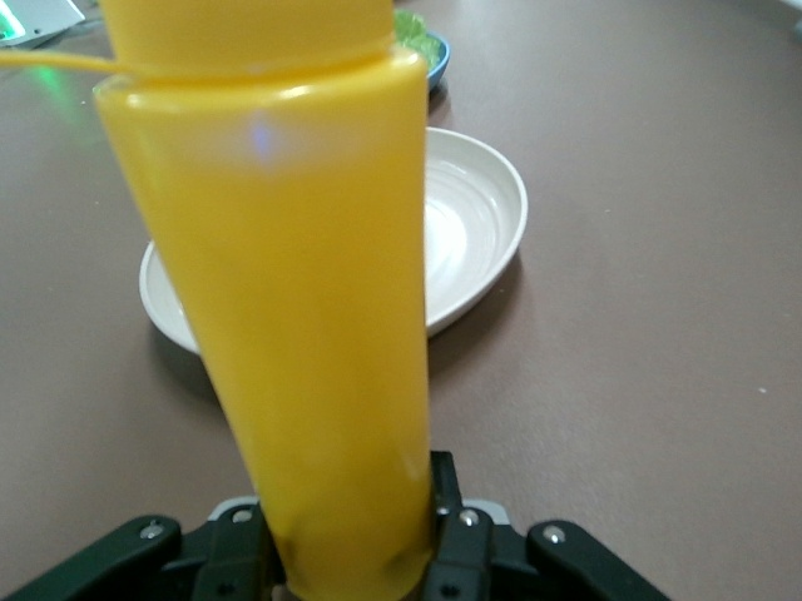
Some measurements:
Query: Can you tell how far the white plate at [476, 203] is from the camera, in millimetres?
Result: About 266 mm from the camera.
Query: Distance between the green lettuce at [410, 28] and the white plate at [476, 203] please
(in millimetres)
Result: About 241 mm, straight-line.
